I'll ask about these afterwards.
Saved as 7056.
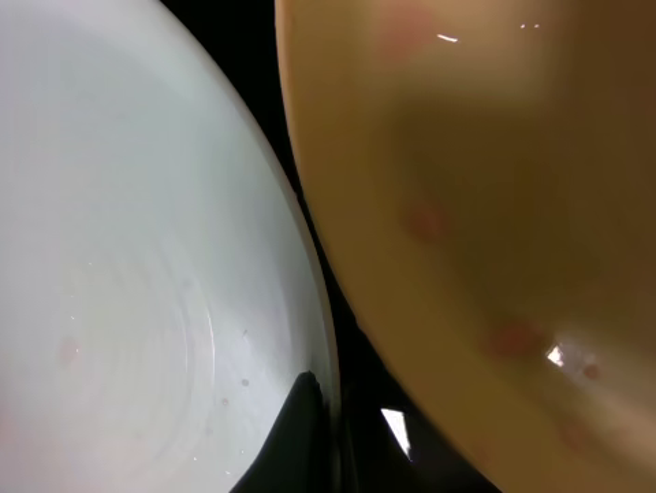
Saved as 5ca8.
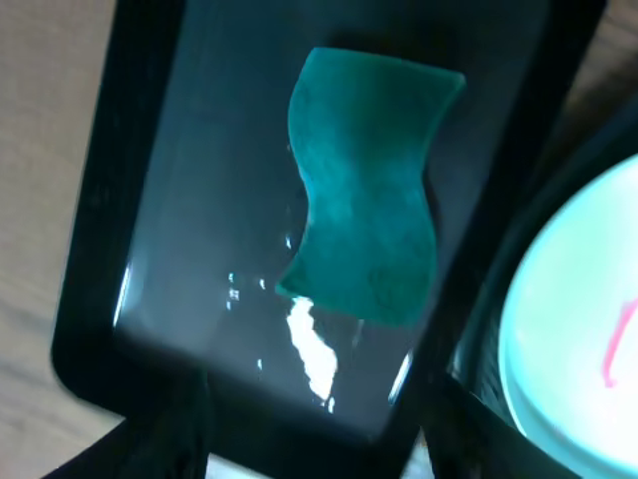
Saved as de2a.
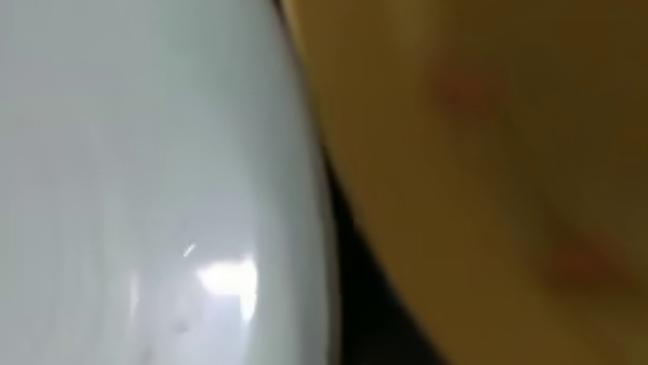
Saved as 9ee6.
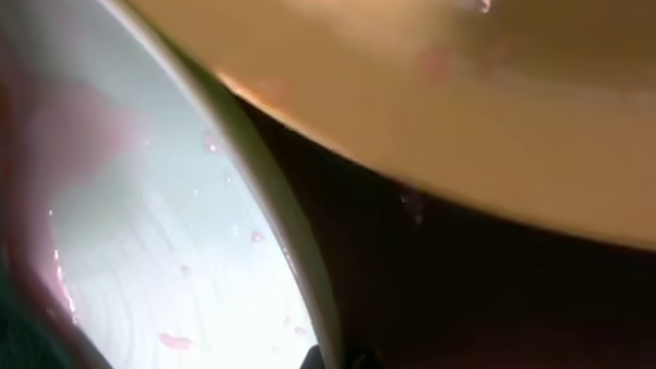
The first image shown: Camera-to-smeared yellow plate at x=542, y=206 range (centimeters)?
7.9

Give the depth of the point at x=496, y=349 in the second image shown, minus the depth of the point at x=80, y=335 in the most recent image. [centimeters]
9.4

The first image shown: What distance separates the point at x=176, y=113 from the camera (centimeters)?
9.4

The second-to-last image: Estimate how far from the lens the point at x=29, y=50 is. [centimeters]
10.8

